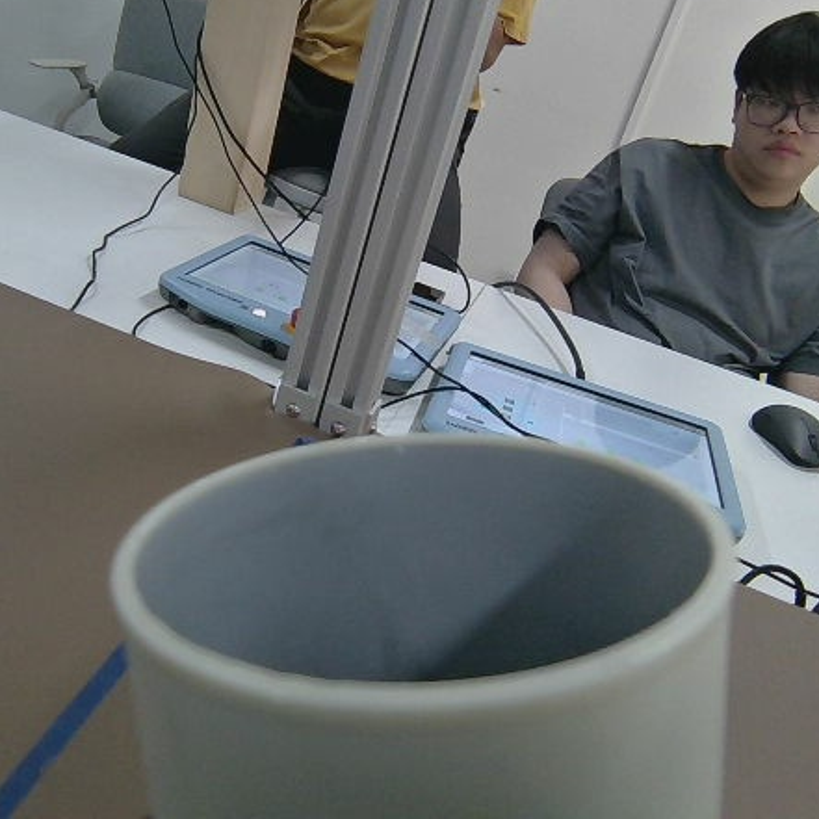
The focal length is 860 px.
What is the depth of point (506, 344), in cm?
106.3
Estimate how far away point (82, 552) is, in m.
0.424
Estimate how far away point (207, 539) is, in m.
0.144
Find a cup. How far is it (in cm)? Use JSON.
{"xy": [415, 624], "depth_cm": 16.4}
